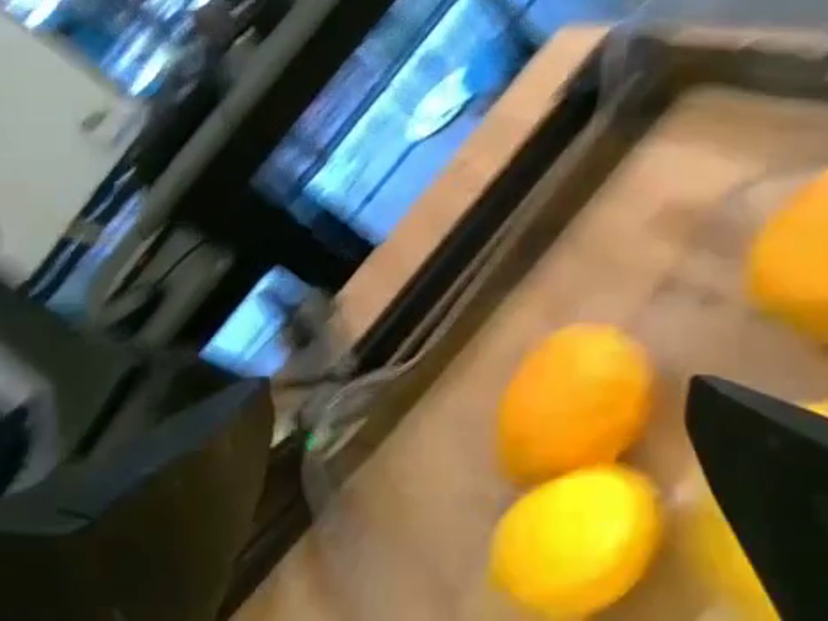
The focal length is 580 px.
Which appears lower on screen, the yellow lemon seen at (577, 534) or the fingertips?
In the picture, the yellow lemon seen at (577, 534) appears lower than the fingertips.

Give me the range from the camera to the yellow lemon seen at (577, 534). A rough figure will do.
20 cm from the camera.

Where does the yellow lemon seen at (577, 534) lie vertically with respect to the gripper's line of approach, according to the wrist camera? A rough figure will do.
Nudge it 9 cm down.

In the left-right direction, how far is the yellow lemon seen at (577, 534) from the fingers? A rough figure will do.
Maybe 4 cm right.

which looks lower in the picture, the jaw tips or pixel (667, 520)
In the picture, pixel (667, 520) appears lower than the jaw tips.

